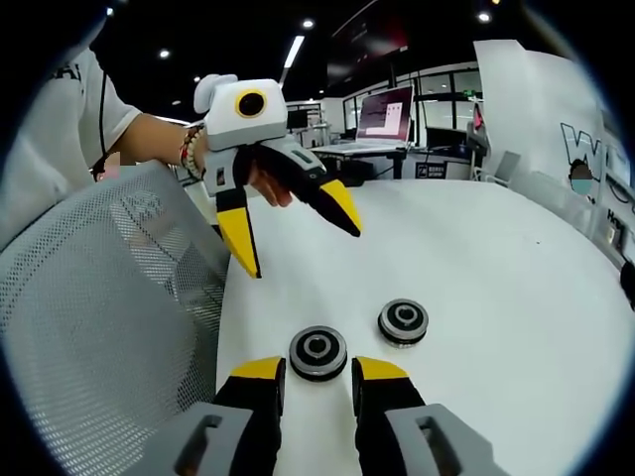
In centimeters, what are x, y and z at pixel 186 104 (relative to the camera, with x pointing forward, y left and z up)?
(289.8, 280.5, 311.9)

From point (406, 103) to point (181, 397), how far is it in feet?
2.771

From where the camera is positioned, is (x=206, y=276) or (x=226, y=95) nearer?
(x=226, y=95)

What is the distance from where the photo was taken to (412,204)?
0.428 meters

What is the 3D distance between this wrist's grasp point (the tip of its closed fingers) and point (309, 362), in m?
0.019

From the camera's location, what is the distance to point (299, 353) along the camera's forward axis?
0.452 ft

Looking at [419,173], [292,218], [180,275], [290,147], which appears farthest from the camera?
[419,173]

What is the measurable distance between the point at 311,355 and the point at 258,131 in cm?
18.5

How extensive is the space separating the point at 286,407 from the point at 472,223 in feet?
1.439

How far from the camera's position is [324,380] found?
13.1 centimetres

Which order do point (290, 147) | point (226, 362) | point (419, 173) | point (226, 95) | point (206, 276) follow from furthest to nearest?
point (419, 173)
point (206, 276)
point (290, 147)
point (226, 362)
point (226, 95)

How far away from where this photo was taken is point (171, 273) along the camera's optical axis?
19.0cm

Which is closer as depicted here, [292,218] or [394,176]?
[292,218]

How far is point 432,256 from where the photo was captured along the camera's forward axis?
25.9 centimetres

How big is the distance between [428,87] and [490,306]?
4024 millimetres

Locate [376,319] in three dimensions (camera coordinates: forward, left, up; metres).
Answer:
(0.181, -0.052, -0.062)

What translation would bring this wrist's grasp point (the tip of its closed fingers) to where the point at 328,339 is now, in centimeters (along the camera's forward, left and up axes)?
(2.1, -0.3, -0.3)

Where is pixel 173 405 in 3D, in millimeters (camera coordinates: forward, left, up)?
(116, 133, -138)

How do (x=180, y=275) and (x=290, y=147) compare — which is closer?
(x=290, y=147)

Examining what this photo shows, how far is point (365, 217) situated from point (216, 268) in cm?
26.6

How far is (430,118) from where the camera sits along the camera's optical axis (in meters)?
2.676

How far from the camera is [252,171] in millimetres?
202

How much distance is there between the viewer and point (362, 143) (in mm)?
740

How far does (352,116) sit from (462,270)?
5.113 meters

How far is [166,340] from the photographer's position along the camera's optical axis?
0.151 meters

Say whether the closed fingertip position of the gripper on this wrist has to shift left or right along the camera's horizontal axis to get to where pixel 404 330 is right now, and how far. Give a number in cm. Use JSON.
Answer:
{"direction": "right", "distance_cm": 6.3}

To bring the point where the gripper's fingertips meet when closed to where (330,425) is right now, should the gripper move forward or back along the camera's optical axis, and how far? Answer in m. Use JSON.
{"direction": "back", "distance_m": 0.021}
